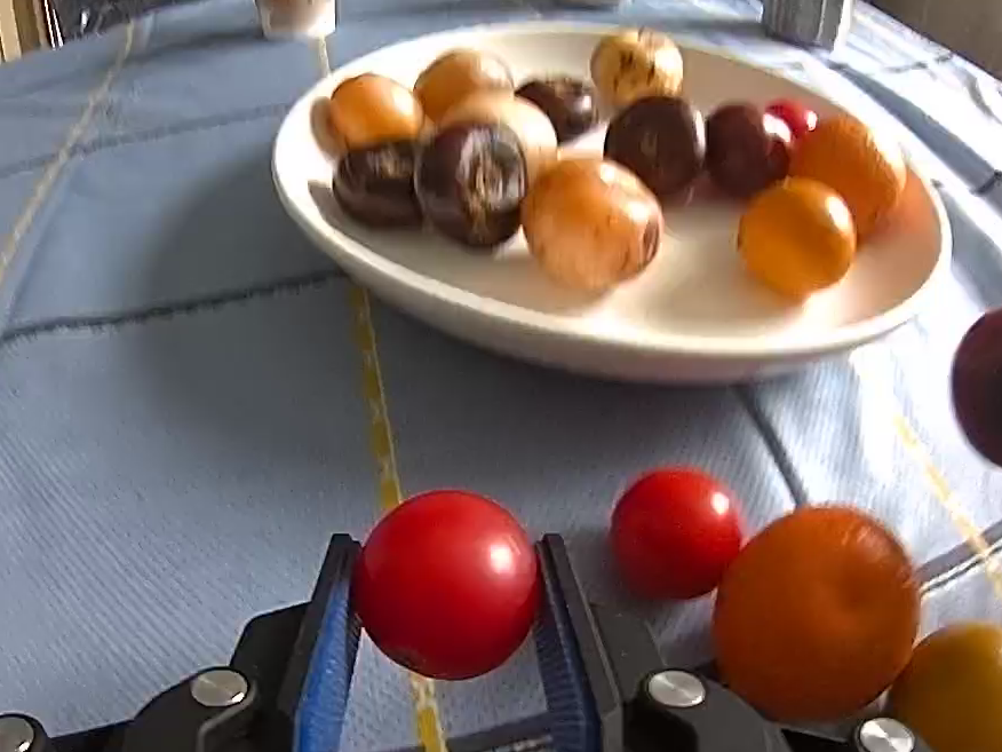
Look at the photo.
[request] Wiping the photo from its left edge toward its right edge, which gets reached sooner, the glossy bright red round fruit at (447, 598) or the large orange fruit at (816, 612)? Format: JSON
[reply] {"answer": "the glossy bright red round fruit"}
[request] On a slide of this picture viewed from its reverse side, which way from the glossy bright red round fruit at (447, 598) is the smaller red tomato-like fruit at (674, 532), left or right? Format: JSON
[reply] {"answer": "left"}
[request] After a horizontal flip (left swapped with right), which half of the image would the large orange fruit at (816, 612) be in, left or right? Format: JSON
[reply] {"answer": "left"}
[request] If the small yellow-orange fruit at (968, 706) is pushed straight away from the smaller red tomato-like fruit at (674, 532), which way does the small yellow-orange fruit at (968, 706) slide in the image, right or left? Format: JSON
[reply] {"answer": "right"}
